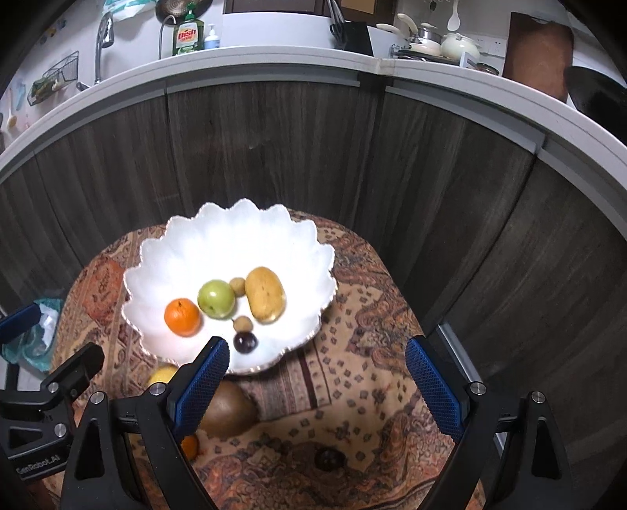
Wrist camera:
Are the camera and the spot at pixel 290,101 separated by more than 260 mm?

yes

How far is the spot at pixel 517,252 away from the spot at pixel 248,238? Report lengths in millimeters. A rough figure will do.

393 mm

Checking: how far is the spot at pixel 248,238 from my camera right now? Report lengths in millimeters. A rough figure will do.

377 mm

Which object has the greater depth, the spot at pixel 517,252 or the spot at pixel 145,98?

the spot at pixel 145,98

